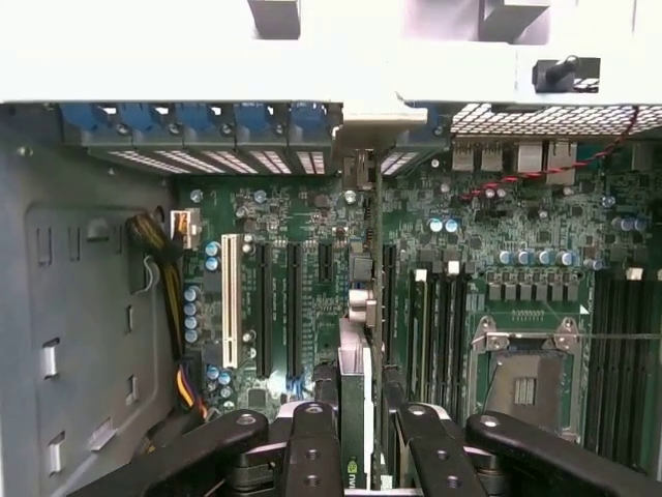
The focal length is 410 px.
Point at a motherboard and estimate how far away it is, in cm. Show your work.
Pixel: (520, 287)
Opposite edges: (185, 305), (654, 305)
Size in the image = 654 - 185 = 469 px
True size ≈ 31.0 cm
Depth = focal length * true size / size in the image = 410 * 31.0 / 469 = 27.1 cm
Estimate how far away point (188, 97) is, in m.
0.115
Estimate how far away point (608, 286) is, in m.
0.270
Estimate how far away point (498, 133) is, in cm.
22.4
